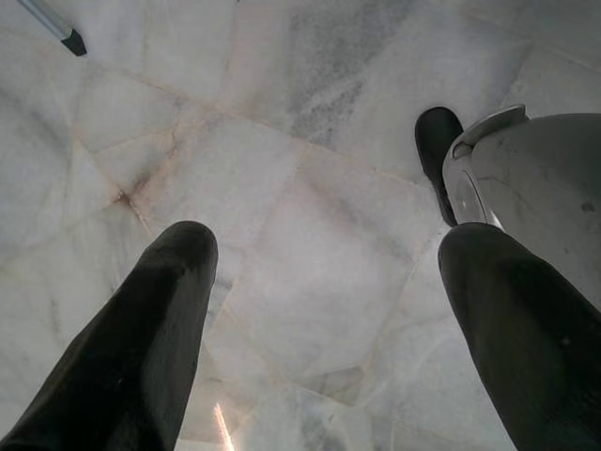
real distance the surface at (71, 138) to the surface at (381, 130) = 526 millimeters
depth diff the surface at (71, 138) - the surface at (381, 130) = 97 millimeters
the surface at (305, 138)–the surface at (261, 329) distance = 345 millimeters
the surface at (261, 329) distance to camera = 682 millimeters
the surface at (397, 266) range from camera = 610 millimeters
